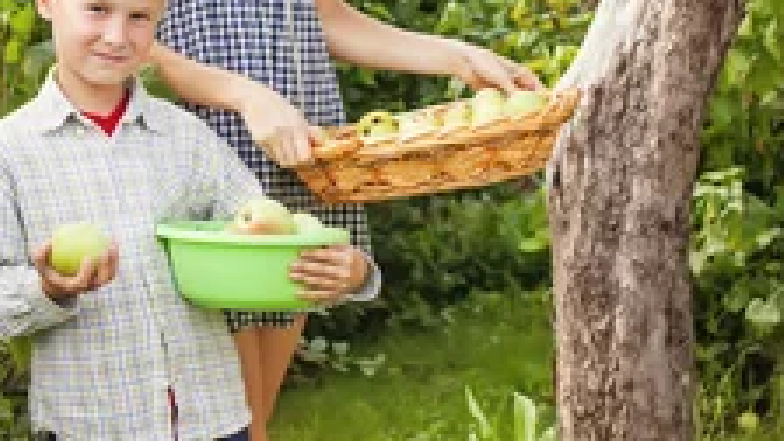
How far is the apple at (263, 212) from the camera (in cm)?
277.1
